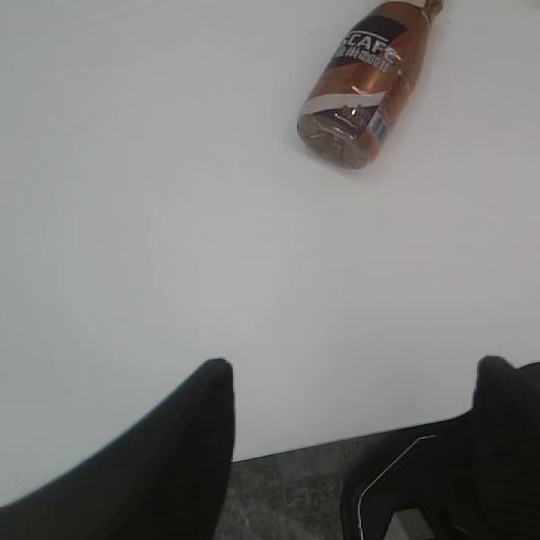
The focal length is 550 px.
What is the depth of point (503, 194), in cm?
39.3
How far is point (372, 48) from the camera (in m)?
0.350
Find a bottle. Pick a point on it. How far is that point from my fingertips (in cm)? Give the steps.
Where the fingertips would meet: at (353, 397), depth ≈ 12.0 cm
Bottle: at (351, 109), depth ≈ 33.9 cm
Ahead = object depth − fingertip depth = 33.9 − 12.0 = 21.9 cm
Right of the fingertips ≈ 0.3 cm
Down from the fingertips ≈ -11.9 cm
Distance = √(ahead² + right² + down²) = √(21.9² + 0.3² + (-11.9)²) = 24.9 cm
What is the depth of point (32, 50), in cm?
40.2
